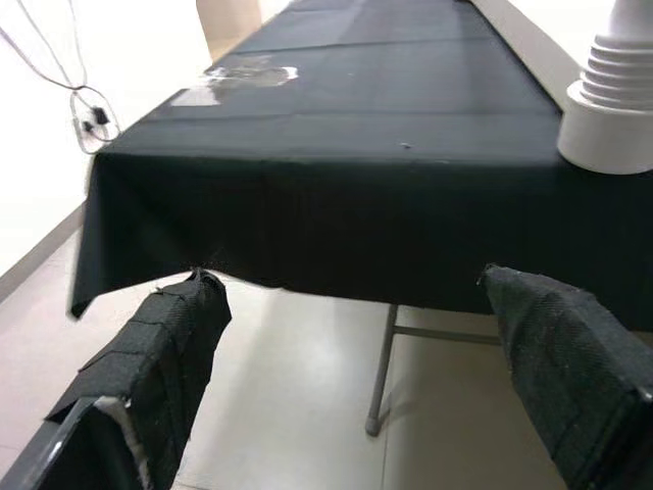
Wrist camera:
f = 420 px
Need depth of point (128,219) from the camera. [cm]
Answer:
36
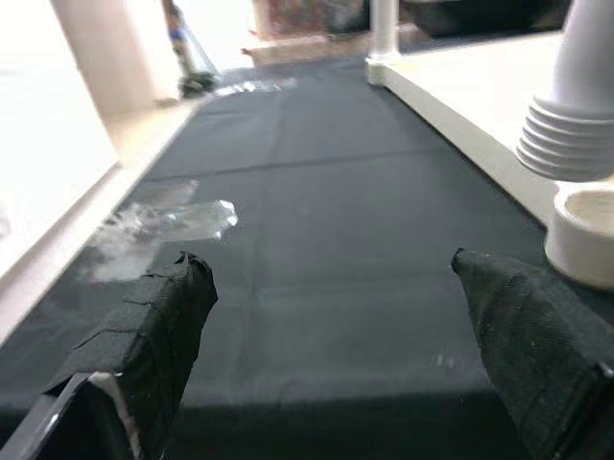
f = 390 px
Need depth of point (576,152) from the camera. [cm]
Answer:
18
